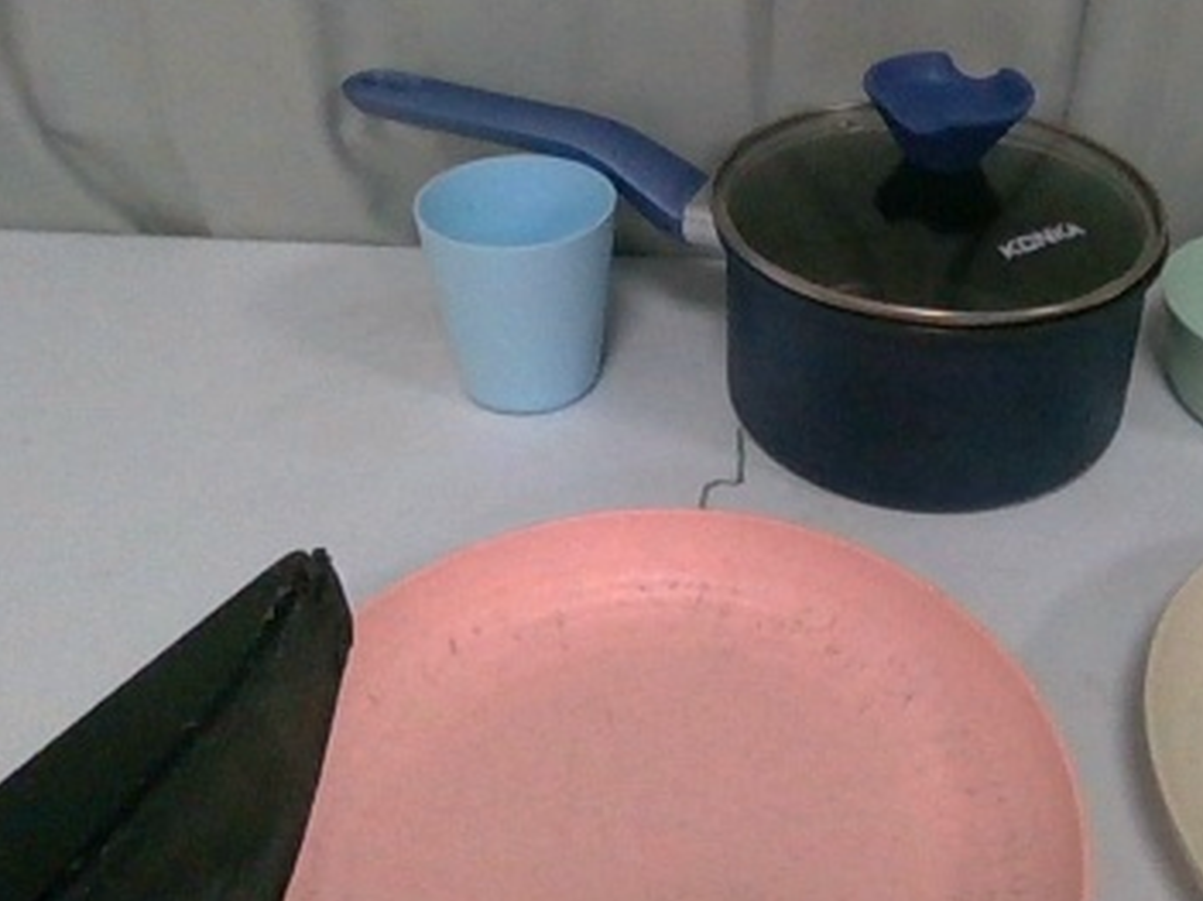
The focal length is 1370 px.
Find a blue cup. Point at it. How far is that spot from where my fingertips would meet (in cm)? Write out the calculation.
Where the fingertips would meet: pixel (870, 565), depth ≈ 10.2 cm
Blue cup: pixel (526, 203), depth ≈ 56.2 cm
Ahead = object depth - fingertip depth = 56.2 - 10.2 = 46.0 cm
Right of the fingertips ≈ -10.1 cm
Down from the fingertips ≈ -5.2 cm
Distance = sqrt(ahead^2 + right^2 + down^2) = sqrt(46.0^2 + (-10.1)^2 + (-5.2)^2) = 47.4 cm
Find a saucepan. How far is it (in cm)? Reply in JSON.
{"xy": [944, 207], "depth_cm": 50.8}
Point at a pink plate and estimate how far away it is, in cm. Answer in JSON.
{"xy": [694, 796], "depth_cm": 39.2}
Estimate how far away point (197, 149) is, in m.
0.620
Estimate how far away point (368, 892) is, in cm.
36.1
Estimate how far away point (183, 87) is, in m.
0.594
